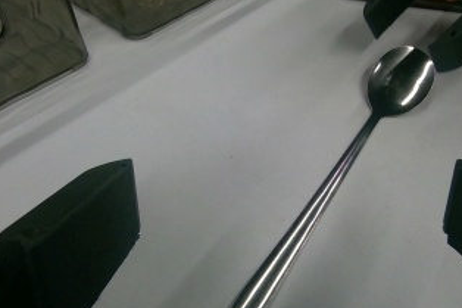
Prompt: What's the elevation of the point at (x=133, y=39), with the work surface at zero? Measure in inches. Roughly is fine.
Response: 0 inches

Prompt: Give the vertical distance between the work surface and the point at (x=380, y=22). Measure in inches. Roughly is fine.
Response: 1 inch

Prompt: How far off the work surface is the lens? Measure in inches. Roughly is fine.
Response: 5 inches

